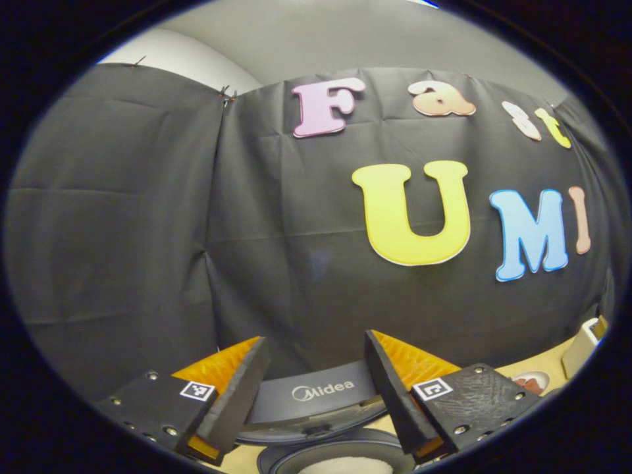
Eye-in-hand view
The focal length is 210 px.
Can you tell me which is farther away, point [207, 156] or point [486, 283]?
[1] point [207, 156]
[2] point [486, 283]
[1] point [207, 156]
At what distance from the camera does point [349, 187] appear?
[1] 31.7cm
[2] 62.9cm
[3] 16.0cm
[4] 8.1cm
[2] 62.9cm
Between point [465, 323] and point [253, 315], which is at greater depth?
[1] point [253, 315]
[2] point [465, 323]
[1] point [253, 315]
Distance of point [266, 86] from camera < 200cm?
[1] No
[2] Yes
[2] Yes
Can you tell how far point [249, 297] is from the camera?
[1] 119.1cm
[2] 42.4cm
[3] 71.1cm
[3] 71.1cm
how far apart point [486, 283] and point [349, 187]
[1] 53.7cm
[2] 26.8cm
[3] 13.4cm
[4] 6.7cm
[1] 53.7cm
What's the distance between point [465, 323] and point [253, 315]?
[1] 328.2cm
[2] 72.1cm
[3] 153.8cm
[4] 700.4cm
[2] 72.1cm
